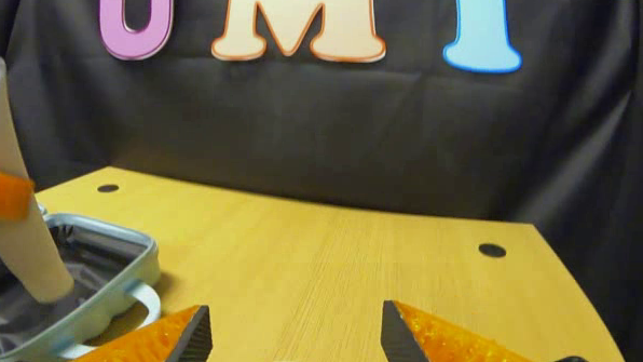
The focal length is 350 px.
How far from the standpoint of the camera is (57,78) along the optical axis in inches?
29.39

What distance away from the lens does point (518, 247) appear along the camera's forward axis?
0.603 meters

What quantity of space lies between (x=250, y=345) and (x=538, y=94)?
2.533 feet

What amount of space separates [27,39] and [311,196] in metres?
1.058

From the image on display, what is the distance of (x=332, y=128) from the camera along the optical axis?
2.381ft

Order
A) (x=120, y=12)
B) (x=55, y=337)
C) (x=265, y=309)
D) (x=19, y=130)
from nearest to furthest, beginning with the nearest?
(x=55, y=337), (x=265, y=309), (x=120, y=12), (x=19, y=130)

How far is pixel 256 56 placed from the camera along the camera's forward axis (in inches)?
27.09

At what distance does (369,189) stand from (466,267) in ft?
0.990

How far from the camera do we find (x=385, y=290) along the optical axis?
488 millimetres

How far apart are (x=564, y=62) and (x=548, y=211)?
408mm

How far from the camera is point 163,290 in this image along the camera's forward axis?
0.437 metres

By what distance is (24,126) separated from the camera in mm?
806

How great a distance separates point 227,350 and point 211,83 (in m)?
0.615

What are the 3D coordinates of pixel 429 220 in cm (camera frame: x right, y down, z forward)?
(23.5, 10.0, 71.9)

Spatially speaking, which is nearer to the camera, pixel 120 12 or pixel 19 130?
pixel 120 12

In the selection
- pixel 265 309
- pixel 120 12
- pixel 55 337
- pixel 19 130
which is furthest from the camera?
pixel 19 130

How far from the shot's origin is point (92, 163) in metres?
0.839

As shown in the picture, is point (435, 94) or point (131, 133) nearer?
point (435, 94)

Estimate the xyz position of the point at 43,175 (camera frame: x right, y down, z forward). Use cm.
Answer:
(-91.3, -0.2, 87.0)

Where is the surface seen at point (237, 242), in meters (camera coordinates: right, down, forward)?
(-0.146, 0.125, 0.588)

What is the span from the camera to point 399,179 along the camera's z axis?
74.7 centimetres

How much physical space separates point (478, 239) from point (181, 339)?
0.649 meters

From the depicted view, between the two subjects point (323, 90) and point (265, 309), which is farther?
point (323, 90)
